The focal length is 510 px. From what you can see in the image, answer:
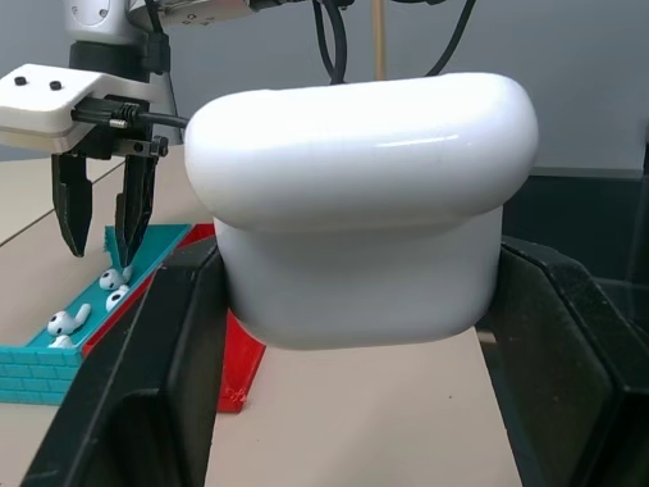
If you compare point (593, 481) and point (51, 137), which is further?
point (51, 137)

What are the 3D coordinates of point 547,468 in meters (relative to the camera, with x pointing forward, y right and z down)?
(0.073, 0.032, 0.032)

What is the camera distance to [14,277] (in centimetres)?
37.8

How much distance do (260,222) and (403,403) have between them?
0.167 m

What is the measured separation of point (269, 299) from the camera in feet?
0.284

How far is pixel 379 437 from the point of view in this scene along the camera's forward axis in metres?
0.203

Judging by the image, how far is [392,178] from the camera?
2.69 inches

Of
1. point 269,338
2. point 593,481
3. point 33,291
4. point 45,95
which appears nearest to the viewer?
point 593,481

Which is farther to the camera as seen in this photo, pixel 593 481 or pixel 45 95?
pixel 45 95

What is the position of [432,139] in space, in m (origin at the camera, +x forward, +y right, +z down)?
(0.067, 0.014, -0.014)

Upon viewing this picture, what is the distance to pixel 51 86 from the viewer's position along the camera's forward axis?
0.242 metres

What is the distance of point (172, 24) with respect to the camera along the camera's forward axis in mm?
309

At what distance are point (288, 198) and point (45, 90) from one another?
224 millimetres

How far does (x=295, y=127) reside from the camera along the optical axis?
6.8 centimetres

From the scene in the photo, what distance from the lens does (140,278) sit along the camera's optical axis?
0.324 metres

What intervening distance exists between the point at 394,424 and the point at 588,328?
0.507 feet

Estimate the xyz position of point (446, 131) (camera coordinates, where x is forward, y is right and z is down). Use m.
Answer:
(0.067, 0.016, -0.015)

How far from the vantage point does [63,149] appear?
24.7cm

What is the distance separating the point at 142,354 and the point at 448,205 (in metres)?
0.046

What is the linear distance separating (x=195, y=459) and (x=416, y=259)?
0.045m

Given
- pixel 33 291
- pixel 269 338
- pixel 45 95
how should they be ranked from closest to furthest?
pixel 269 338
pixel 45 95
pixel 33 291

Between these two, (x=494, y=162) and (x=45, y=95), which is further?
(x=45, y=95)
